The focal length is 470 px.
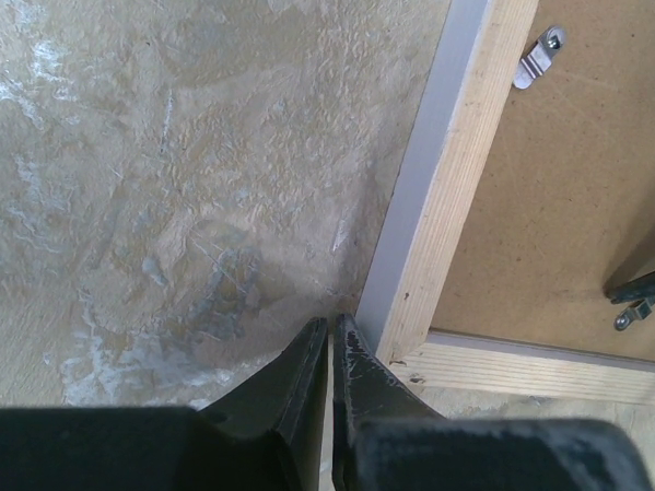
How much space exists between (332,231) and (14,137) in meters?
0.084

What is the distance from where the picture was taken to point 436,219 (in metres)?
0.130

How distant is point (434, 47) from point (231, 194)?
0.073 m

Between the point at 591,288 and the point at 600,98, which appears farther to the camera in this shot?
the point at 591,288

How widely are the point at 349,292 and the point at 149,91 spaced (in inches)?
3.18

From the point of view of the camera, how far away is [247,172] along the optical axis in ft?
0.433

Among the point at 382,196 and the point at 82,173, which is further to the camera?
the point at 382,196

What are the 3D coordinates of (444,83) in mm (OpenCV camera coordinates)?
(33, -45, 130)

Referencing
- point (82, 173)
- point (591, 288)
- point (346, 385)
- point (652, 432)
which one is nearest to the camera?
point (346, 385)

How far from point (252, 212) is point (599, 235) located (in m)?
0.121

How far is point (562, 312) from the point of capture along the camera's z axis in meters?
0.166

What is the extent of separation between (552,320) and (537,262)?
0.025 m

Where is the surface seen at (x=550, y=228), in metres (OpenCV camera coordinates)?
(0.075, -0.006, 0.154)

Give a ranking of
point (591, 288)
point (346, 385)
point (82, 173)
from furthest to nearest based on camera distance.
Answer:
point (591, 288) → point (82, 173) → point (346, 385)

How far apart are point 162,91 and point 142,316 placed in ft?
0.202

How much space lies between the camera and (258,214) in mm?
136

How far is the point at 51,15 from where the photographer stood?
0.111 m

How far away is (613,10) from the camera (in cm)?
13.9

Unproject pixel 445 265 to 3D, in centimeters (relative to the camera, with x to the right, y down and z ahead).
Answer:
(3.5, 0.6, 13.5)

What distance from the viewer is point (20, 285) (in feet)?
0.409

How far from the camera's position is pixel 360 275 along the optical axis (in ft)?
0.493

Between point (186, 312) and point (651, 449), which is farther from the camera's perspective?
point (651, 449)

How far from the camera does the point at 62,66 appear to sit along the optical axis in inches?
4.49
